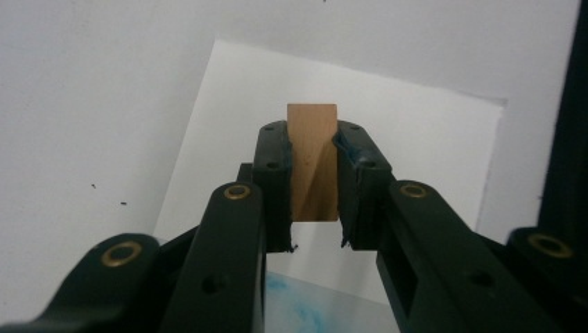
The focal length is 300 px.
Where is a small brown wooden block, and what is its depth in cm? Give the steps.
Pixel: (312, 157)
Opposite edges: (312, 104), (312, 221)
Apparent size = 221 - 104 = 117 px
Physical size ≈ 4.0 cm
Depth = focal length * physical size / apparent size = 300 * 4.0 / 117 = 10.3 cm
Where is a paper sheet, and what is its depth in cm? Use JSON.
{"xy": [429, 146], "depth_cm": 14.5}
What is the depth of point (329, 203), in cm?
10.5
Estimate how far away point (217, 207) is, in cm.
7.1
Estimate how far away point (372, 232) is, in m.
0.09
